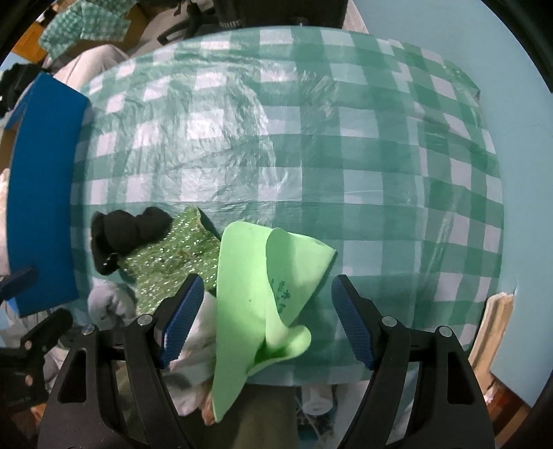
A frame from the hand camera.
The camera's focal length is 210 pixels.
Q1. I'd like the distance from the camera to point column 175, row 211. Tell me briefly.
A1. The depth of point column 175, row 211 is 17.8 centimetres.

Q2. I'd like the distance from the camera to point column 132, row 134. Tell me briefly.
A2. The depth of point column 132, row 134 is 18.3 centimetres.

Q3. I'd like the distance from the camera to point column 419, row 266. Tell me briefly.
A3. The depth of point column 419, row 266 is 15.4 centimetres.

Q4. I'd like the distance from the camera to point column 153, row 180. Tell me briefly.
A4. The depth of point column 153, row 180 is 18.0 centimetres.

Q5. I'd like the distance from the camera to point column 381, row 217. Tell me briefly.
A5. The depth of point column 381, row 217 is 16.0 centimetres.

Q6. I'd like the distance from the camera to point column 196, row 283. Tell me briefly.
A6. The depth of point column 196, row 283 is 10.3 centimetres.

